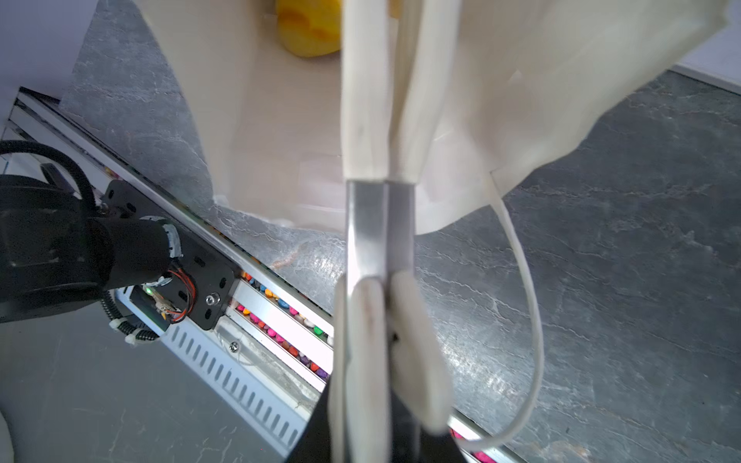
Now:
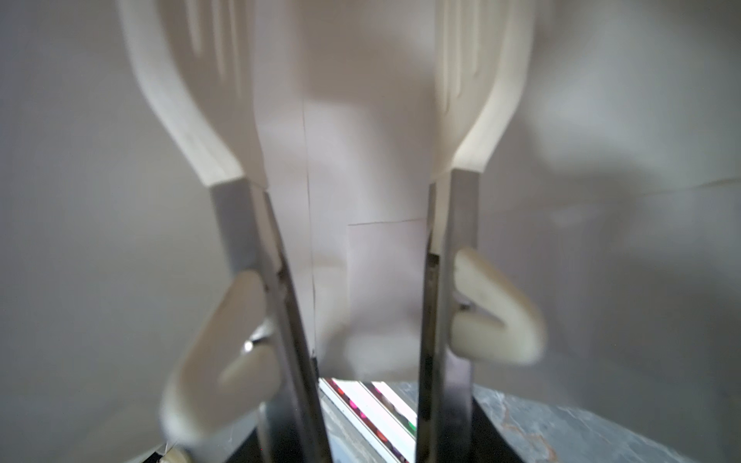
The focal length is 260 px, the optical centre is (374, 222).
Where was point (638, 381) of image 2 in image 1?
[422, 243]
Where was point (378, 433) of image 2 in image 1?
[290, 347]
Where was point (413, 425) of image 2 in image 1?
[317, 326]
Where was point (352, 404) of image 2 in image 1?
[271, 330]
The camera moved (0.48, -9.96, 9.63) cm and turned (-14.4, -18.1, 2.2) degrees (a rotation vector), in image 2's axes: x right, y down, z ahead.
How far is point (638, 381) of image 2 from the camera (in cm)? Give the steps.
In image 1: (422, 243)
Lens distortion: small, but non-square pixels can throw off triangulation
Depth by eye ≈ 10.3 cm
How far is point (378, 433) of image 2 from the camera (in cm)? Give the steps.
In image 1: (290, 347)
Lens distortion: small, but non-square pixels can throw off triangulation
Depth by eye ≈ 19.3 cm
